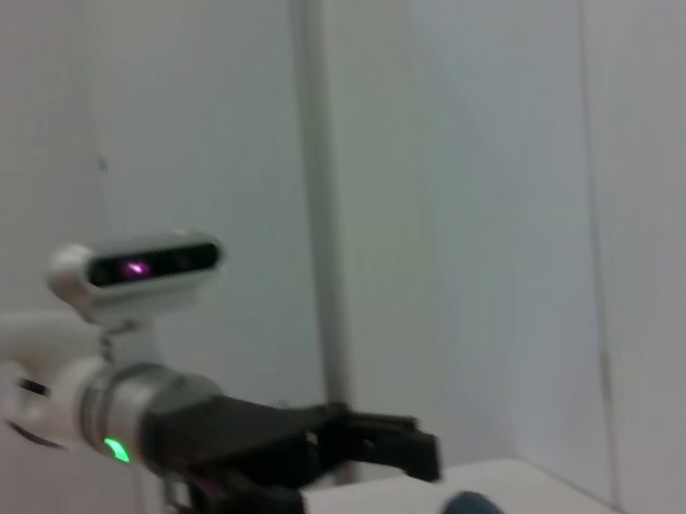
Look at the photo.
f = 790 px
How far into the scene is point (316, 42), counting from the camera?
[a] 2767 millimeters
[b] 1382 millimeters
b
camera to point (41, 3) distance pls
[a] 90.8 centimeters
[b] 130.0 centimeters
b
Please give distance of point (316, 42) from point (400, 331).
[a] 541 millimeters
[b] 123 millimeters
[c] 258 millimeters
a
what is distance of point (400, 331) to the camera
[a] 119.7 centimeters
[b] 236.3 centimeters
a
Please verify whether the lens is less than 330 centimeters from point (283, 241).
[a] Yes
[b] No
a
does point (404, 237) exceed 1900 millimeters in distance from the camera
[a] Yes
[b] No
b
